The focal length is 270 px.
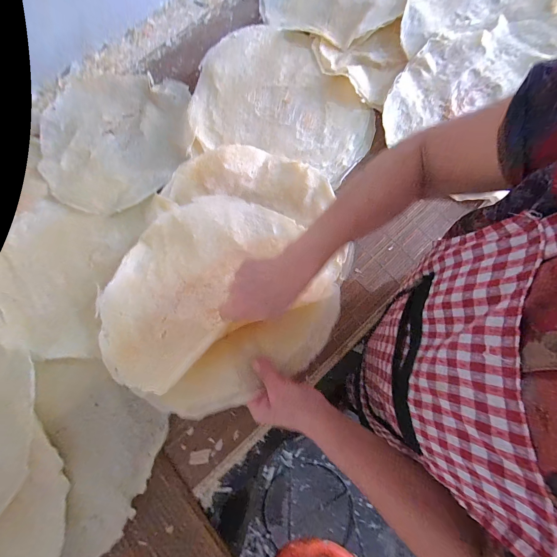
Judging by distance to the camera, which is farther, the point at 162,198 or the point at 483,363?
the point at 162,198

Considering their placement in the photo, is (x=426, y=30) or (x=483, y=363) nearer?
(x=483, y=363)

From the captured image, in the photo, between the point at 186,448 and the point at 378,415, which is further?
the point at 186,448

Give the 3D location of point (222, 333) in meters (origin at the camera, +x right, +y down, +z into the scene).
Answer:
(-0.083, 0.082, 0.398)

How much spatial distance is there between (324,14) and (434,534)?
934mm

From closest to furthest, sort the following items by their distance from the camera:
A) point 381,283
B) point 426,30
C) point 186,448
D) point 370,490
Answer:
point 370,490 < point 186,448 < point 381,283 < point 426,30

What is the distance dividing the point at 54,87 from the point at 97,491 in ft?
2.646

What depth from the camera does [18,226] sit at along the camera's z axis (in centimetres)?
49.9

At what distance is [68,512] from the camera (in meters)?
0.378

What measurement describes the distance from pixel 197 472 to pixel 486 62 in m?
0.902

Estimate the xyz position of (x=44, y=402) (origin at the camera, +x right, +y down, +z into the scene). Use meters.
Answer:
(-0.354, 0.187, 0.406)

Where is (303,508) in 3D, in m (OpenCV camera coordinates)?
(0.095, 0.880, 1.029)

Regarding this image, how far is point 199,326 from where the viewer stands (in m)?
0.428

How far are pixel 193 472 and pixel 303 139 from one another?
61.4 cm

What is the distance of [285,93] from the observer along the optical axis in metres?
0.573

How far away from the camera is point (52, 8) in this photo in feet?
1.745

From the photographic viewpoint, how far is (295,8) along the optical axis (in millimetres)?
634

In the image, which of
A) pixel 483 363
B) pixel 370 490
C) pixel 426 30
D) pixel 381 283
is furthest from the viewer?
pixel 426 30

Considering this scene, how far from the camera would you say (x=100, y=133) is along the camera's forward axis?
1.893ft

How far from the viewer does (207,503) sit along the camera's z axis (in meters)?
0.385

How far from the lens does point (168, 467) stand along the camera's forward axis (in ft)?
1.277

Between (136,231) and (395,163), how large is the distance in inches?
17.79

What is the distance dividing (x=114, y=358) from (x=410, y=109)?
693 millimetres
